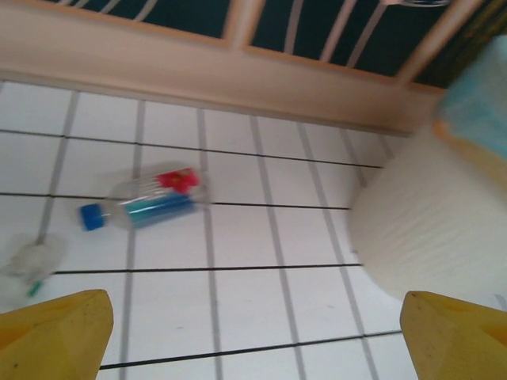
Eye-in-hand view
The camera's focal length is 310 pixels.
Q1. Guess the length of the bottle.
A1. ~17.9 cm

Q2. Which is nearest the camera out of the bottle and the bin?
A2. the bin

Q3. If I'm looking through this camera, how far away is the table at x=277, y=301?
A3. ~40.9 cm

